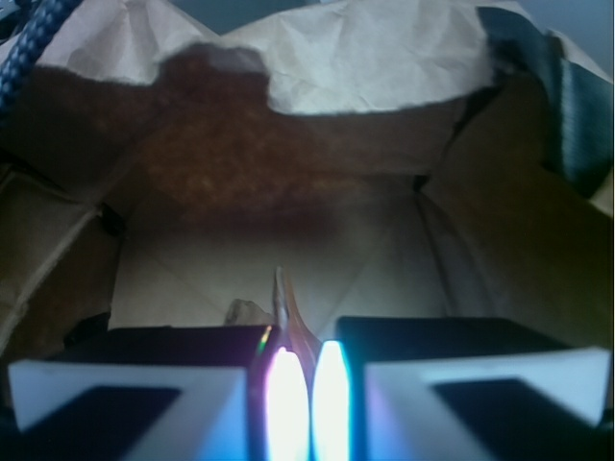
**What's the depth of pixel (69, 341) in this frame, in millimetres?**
123 millimetres.

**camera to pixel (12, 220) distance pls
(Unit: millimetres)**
76 millimetres.

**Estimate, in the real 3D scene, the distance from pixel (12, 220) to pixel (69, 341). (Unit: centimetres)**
6.9 centimetres.

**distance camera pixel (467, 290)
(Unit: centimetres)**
14.3 centimetres.

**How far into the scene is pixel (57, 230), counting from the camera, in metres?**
0.088 metres.

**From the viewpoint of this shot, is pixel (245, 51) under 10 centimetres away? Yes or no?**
Yes.

